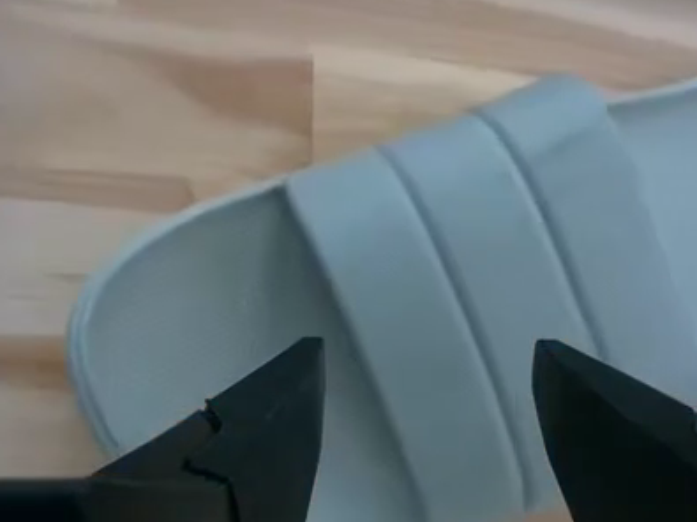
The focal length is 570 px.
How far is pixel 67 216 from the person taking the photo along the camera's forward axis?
16.5 centimetres

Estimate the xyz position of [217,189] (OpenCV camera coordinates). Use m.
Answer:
(-0.039, -0.022, 0.176)

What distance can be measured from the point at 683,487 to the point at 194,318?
128 millimetres

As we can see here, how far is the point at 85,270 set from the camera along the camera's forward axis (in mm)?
164

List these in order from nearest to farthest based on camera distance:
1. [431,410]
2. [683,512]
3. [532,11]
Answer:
[683,512]
[431,410]
[532,11]

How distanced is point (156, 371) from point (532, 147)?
11.8cm

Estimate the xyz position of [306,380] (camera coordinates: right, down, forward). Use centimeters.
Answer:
(-0.6, 1.8, 8.7)

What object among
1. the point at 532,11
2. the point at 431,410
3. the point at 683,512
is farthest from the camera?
the point at 532,11

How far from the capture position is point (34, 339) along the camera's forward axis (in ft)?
0.522

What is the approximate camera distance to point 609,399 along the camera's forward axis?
0.250ft

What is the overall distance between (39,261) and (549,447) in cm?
14.0

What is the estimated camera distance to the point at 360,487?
0.153 metres

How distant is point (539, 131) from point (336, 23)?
0.080 m

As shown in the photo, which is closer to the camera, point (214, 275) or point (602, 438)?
point (602, 438)

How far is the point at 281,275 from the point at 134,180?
5.2cm

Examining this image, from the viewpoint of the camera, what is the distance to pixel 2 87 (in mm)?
165

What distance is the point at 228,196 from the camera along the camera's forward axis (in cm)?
16.4

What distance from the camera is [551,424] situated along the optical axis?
9.4 cm

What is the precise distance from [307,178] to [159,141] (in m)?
0.051

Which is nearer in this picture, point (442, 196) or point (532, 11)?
point (442, 196)

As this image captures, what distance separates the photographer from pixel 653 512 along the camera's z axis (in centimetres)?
6.6

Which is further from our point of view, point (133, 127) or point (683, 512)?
point (133, 127)

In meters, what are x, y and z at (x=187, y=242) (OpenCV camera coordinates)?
(-0.044, -0.005, 0.162)
